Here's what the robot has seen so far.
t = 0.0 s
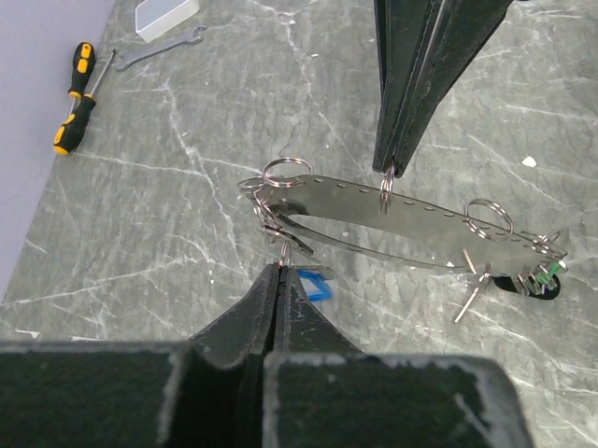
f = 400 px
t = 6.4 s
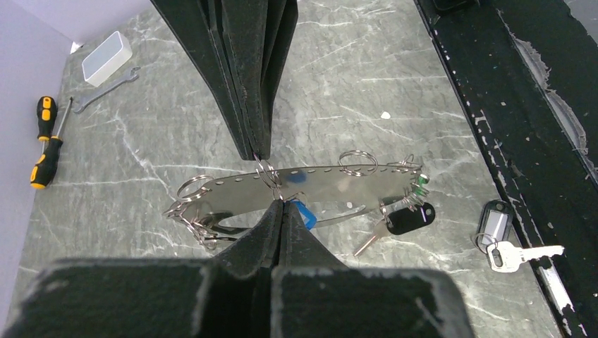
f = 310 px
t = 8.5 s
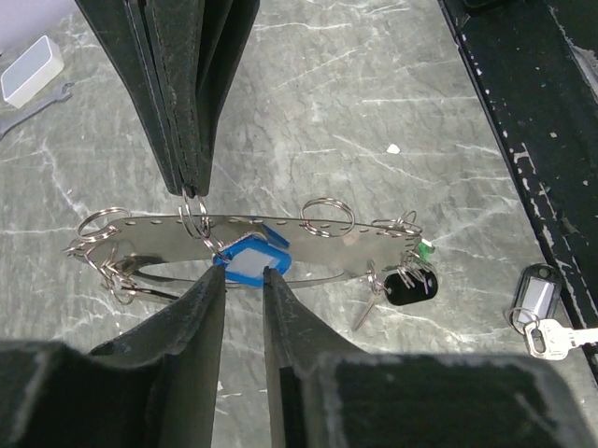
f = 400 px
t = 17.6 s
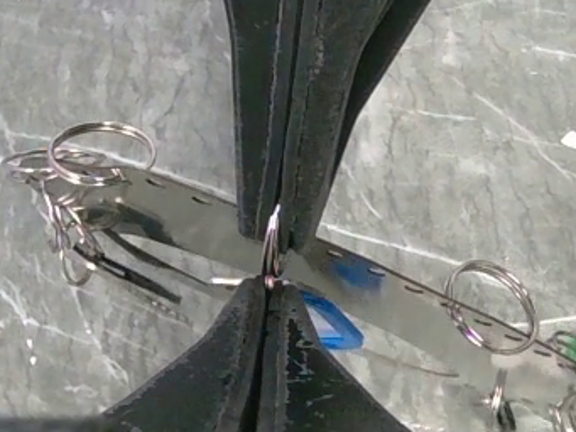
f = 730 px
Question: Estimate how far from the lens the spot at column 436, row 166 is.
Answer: From the look of it, the spot at column 436, row 166 is 373 millimeters from the camera.

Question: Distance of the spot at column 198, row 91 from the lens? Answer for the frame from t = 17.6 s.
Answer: From the look of it, the spot at column 198, row 91 is 440 millimeters from the camera.

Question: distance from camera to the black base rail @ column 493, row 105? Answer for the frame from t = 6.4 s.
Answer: The depth of the black base rail @ column 493, row 105 is 293 millimeters.

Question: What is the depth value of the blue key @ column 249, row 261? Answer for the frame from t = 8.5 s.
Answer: The blue key @ column 249, row 261 lies at roughly 163 millimeters from the camera.

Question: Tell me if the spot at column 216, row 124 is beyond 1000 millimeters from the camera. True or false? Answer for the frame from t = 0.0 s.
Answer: False.

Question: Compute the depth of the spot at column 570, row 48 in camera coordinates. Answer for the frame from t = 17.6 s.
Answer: From where the picture was taken, the spot at column 570, row 48 is about 375 millimeters away.

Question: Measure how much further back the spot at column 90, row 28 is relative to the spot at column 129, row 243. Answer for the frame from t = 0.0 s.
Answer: The distance from the camera to the spot at column 90, row 28 exceeds that to the spot at column 129, row 243 by 210 millimeters.

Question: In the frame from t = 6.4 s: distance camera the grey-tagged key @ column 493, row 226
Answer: Relative to the camera, the grey-tagged key @ column 493, row 226 sits at a depth of 259 millimeters.

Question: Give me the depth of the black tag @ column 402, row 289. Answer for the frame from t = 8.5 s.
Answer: Seen from the camera, the black tag @ column 402, row 289 lies at a depth of 302 millimeters.

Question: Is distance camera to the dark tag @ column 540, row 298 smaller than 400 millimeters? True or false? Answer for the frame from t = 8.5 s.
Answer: True.

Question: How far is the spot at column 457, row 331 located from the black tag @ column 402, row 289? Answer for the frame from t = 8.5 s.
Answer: Measured point to point, the spot at column 457, row 331 and the black tag @ column 402, row 289 are 45 millimeters apart.

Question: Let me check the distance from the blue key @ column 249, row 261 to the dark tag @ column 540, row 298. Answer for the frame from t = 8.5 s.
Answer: The straight-line distance between the blue key @ column 249, row 261 and the dark tag @ column 540, row 298 is 209 millimeters.

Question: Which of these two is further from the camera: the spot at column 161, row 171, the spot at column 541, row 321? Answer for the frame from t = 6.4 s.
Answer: Seen from the camera, of the spot at column 161, row 171 and the spot at column 541, row 321 the further one is the spot at column 161, row 171.

